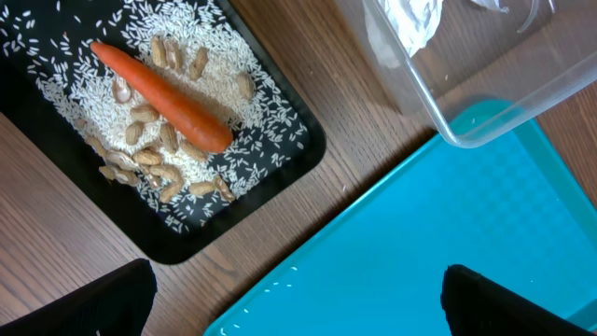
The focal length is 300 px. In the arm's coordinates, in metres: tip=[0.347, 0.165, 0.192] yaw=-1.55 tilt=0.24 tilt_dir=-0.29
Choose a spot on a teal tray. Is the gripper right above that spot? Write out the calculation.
Teal tray: at (483, 208)
Spot straight below the gripper: (282, 157)
Error right in the image ≈ 0.207 m
Error up in the image ≈ -0.052 m
Image right, in the arm's axes = (cos(yaw), sin(yaw)) = (cos(-1.55), sin(-1.55)) = (0.021, -1.000)
Image up, in the arm's axes = (-sin(yaw), cos(yaw)) = (1.000, 0.021)
Move = error right * image right + error up * image up = 0.207 * (0.021, -1.000) + (-0.052) * (1.000, 0.021) = (-0.048, -0.208) m
Goal = tip + move = (0.347, 0.165) + (-0.048, -0.208) = (0.299, -0.043) m
Distance to move = sqrt((-0.048)^2 + (-0.208)^2) = 0.213 m
Lined up (within 0.02 m)? 0.213 >= 0.02, so no
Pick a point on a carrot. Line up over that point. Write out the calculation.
Carrot: at (189, 117)
Spot straight below the gripper: (282, 157)
Error right in the image ≈ -0.076 m
Error up in the image ≈ 0.039 m
Image right, in the arm's axes = (cos(yaw), sin(yaw)) = (cos(-1.55), sin(-1.55)) = (0.021, -1.000)
Image up, in the arm's axes = (-sin(yaw), cos(yaw)) = (1.000, 0.021)
Move = error right * image right + error up * image up = -0.076 * (0.021, -1.000) + 0.039 * (1.000, 0.021) = (0.037, 0.077) m
Goal = tip + move = (0.347, 0.165) + (0.037, 0.077) = (0.384, 0.242) m
Distance to move = sqrt(0.037^2 + 0.077^2) = 0.085 m
Lined up before the move (within 0.02 m)? 0.085 >= 0.02, so no
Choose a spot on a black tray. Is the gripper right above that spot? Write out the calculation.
Black tray: at (169, 246)
Spot straight below the gripper: (282, 157)
Error right in the image ≈ -0.107 m
Error up in the image ≈ -0.084 m
Image right, in the arm's axes = (cos(yaw), sin(yaw)) = (cos(-1.55), sin(-1.55)) = (0.021, -1.000)
Image up, in the arm's axes = (-sin(yaw), cos(yaw)) = (1.000, 0.021)
Move = error right * image right + error up * image up = -0.107 * (0.021, -1.000) + (-0.084) * (1.000, 0.021) = (-0.086, 0.105) m
Goal = tip + move = (0.347, 0.165) + (-0.086, 0.105) = (0.261, 0.270) m
Distance to move = sqrt((-0.086)^2 + 0.105^2) = 0.136 m
Lined up (within 0.02 m)? 0.136 >= 0.02, so no
